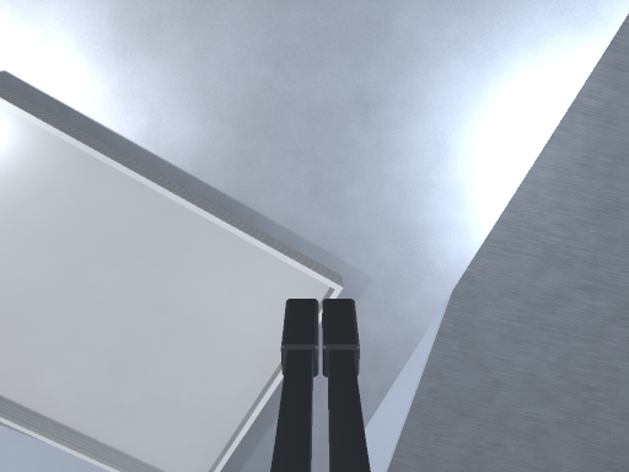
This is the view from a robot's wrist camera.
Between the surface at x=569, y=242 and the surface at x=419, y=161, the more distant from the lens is the surface at x=569, y=242.
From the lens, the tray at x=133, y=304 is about 11.1 inches away.
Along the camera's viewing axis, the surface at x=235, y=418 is 12.0 inches out.
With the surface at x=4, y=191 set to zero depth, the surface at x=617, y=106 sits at 29.2 inches.
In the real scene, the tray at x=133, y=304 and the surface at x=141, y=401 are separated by 2.5 inches, point to point.
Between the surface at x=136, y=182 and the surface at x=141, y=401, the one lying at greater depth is the surface at x=141, y=401.
